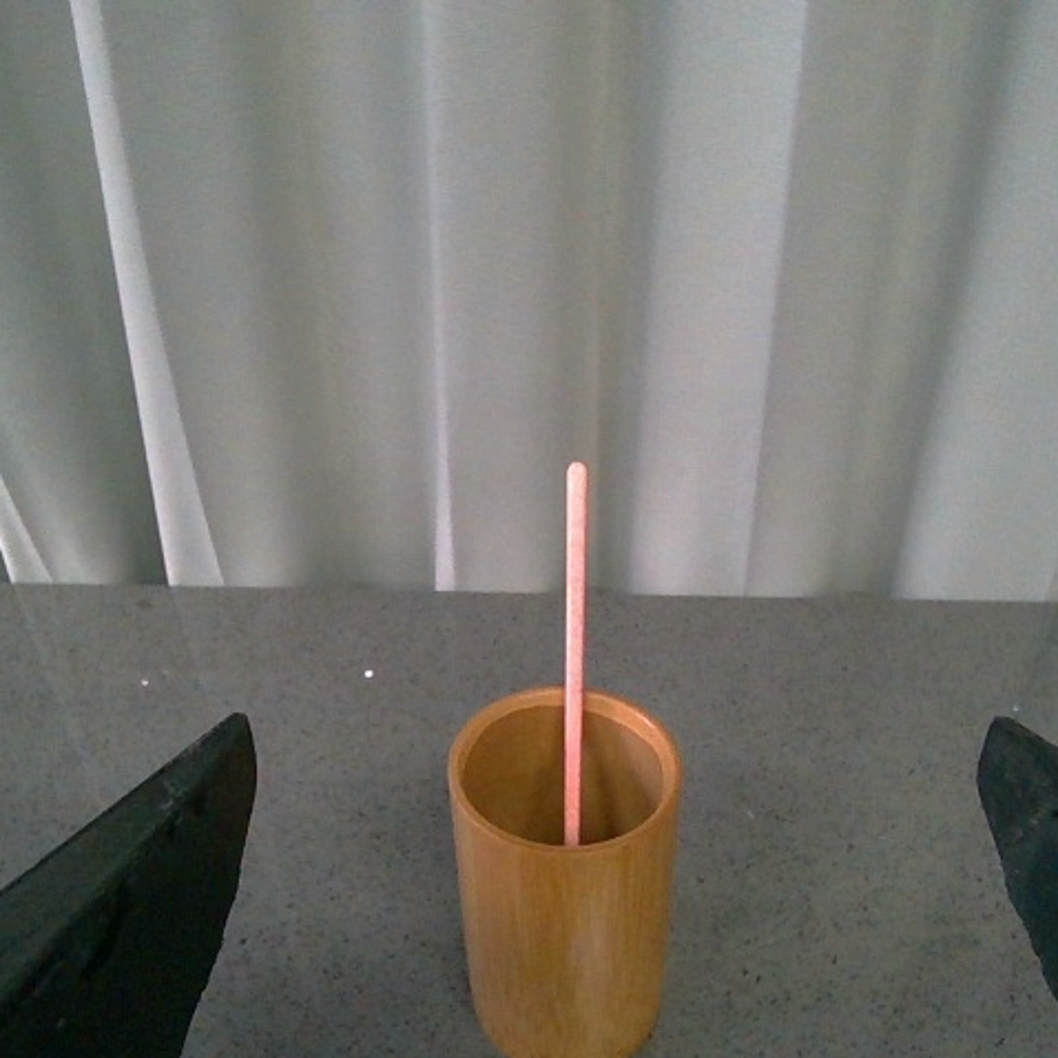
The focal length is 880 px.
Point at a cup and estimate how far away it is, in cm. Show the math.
Position in the image: (563, 924)
Opposite edges: (459, 874), (671, 874)
Size in pixels = 671 - 459 = 212 px
True size ≈ 7.5 cm
Depth = focal length * true size / size in pixels = 880 * 7.5 / 212 = 31.1 cm
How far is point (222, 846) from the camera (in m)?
0.091
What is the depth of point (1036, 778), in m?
0.089
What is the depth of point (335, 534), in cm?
67.0
